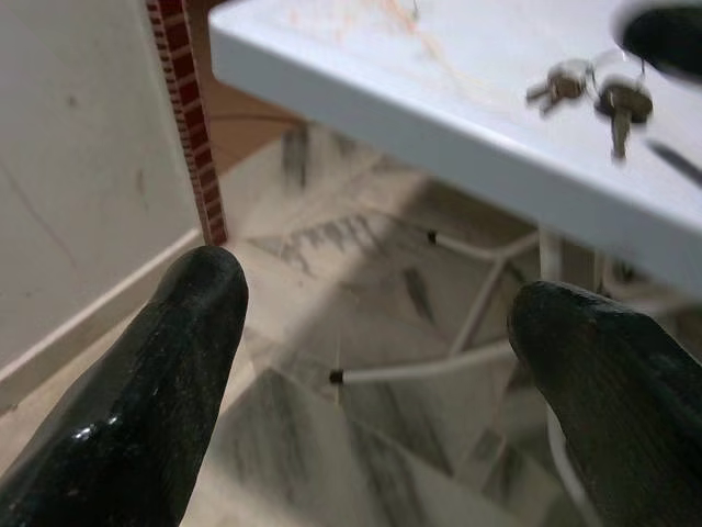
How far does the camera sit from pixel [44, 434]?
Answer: 2.2 in
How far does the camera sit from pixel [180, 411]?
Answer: 2.6 in
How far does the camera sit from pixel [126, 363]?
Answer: 2.4 in
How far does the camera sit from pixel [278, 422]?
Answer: 33.9 in
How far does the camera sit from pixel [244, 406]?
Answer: 34.3 in
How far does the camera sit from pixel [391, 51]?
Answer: 12.3 in
